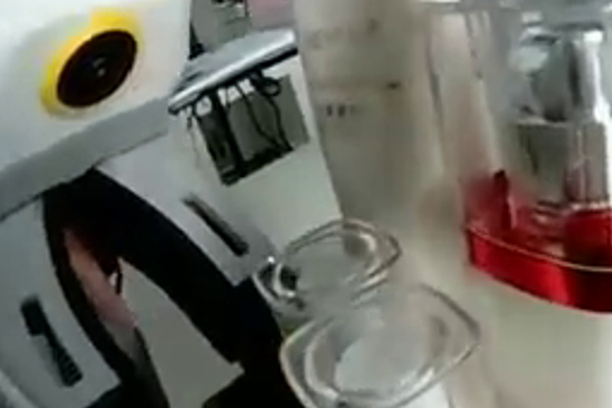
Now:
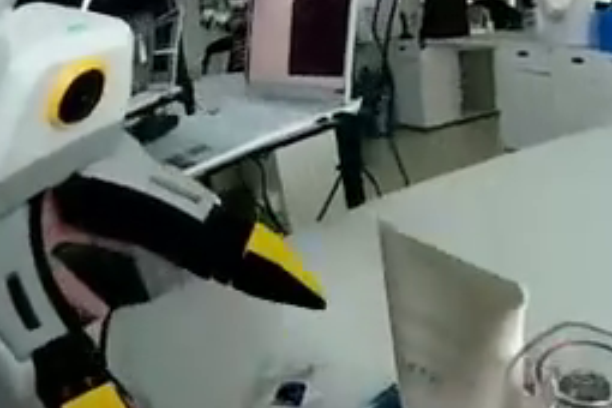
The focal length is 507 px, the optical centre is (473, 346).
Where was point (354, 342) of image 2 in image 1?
hidden
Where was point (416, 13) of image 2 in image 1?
out of view
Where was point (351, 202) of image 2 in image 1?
hidden
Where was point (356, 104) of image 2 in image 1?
hidden
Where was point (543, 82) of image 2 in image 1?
hidden
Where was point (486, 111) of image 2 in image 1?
hidden
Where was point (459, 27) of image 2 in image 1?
out of view
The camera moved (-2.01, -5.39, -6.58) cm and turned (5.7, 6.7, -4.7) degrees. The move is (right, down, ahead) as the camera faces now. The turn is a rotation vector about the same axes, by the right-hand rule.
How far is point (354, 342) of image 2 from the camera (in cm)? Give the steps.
In image 1: hidden, so can't triangulate
Depth by eye ≈ 41.5 cm
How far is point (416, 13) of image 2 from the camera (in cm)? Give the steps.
In image 1: out of view, so can't triangulate
Depth by eye ≈ 302.5 cm
